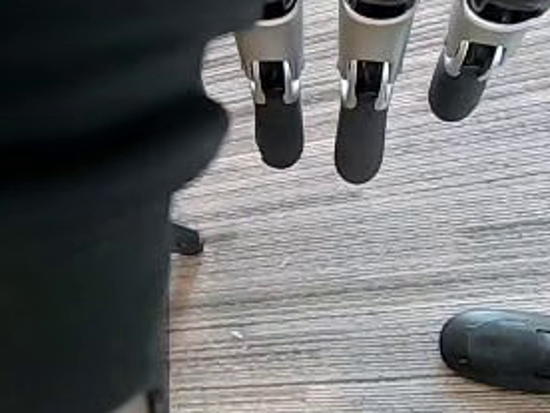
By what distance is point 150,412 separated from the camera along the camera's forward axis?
0.068m

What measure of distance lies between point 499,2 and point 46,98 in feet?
0.284

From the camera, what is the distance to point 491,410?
521 millimetres

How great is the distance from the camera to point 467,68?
0.141 m

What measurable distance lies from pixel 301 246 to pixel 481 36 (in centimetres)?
50.0

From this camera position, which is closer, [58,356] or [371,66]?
[58,356]

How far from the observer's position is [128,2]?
4.8 cm

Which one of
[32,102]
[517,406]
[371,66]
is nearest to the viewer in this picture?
[32,102]

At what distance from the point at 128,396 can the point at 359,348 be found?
534mm

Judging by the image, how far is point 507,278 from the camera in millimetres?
534

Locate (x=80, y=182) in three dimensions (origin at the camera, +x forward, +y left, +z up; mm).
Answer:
(52, 16, 2)

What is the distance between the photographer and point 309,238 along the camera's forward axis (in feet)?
2.019

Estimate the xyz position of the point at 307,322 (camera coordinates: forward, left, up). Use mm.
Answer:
(600, -34, -114)

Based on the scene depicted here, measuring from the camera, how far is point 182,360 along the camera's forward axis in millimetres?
649

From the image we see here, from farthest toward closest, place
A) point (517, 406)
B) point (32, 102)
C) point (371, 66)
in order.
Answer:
point (517, 406) > point (371, 66) > point (32, 102)

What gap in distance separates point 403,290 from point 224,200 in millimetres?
219

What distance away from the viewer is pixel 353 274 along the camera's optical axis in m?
0.591

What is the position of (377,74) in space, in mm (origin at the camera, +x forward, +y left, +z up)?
(147, -26, 33)

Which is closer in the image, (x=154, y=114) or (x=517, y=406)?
(x=154, y=114)

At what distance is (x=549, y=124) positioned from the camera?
0.541 metres

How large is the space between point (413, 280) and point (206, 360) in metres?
0.232

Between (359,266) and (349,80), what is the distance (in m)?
0.454

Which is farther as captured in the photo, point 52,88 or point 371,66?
point 371,66
